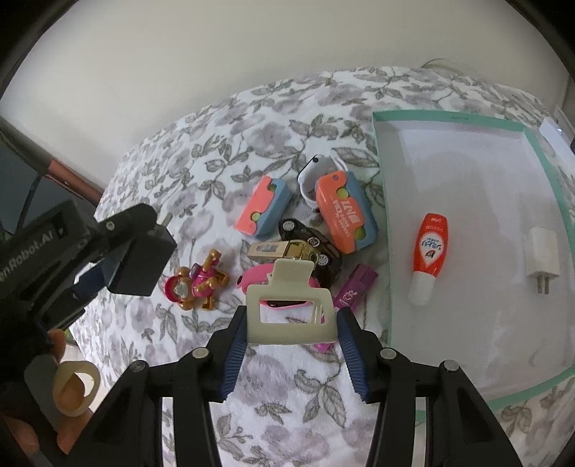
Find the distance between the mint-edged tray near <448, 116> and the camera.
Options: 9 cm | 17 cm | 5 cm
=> 17 cm
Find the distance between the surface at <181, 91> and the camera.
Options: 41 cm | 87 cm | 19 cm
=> 41 cm
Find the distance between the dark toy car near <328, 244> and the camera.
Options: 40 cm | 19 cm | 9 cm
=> 19 cm
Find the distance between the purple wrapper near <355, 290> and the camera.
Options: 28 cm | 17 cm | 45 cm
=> 17 cm
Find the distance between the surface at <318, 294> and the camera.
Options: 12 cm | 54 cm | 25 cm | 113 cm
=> 12 cm
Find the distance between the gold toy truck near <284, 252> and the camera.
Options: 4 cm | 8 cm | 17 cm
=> 17 cm
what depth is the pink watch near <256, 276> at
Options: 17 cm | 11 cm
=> 17 cm
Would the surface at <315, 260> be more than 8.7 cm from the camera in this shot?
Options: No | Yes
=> Yes
